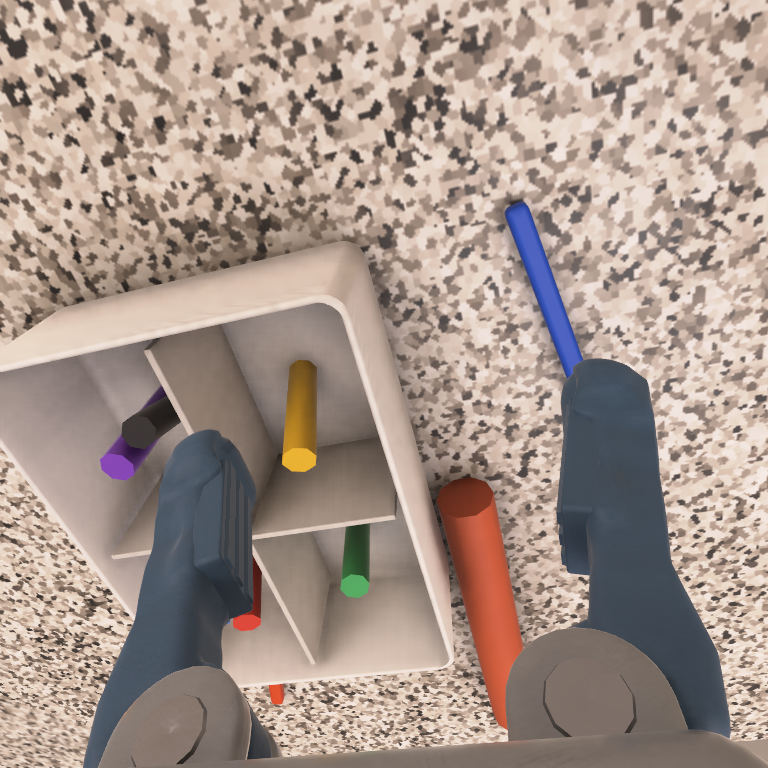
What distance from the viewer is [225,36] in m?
0.20

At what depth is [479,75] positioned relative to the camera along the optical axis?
202 mm

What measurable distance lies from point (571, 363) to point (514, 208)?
0.08 meters

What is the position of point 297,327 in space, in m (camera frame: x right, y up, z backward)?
(-0.042, 0.028, -0.258)

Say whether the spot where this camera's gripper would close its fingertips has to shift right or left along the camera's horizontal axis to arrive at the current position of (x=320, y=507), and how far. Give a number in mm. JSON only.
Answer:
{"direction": "left", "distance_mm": 33}

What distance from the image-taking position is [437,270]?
0.24 meters

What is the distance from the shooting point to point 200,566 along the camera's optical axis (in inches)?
3.59

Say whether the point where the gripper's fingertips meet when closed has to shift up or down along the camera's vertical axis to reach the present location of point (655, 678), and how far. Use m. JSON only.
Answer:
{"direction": "down", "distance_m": 0.020}

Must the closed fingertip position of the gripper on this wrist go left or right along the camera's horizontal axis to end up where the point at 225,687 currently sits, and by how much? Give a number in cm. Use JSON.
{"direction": "left", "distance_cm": 2.4}

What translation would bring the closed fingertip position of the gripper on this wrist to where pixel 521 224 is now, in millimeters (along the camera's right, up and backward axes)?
(54, 78, -97)

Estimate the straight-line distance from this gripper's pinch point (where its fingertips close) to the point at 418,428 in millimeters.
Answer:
167

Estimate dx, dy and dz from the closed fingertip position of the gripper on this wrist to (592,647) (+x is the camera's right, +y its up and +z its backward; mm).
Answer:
(21, -19, 61)

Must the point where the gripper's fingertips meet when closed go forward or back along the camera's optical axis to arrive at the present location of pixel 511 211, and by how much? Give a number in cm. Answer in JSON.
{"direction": "forward", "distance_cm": 9.6}

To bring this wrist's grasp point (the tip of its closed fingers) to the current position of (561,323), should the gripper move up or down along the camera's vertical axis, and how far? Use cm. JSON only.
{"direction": "up", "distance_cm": 3.9}

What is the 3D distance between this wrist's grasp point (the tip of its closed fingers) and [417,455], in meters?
0.16

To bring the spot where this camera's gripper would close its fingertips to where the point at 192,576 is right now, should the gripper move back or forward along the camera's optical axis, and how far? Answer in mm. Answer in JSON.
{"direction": "back", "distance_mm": 33}

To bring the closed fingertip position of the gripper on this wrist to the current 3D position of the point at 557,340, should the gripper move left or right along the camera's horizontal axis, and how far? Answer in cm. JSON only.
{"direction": "right", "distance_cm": 7.8}

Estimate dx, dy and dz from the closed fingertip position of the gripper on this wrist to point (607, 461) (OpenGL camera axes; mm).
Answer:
(34, -1, 35)
